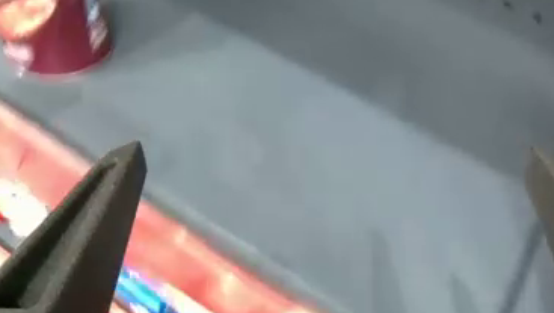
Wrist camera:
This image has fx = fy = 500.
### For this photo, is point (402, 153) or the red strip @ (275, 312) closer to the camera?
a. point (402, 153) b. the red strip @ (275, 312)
b.

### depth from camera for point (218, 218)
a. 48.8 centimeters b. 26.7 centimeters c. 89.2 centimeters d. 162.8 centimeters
b.

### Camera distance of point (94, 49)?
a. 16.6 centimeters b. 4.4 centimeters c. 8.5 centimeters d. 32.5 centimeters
d.

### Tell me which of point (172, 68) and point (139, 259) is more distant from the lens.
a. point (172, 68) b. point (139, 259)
a.

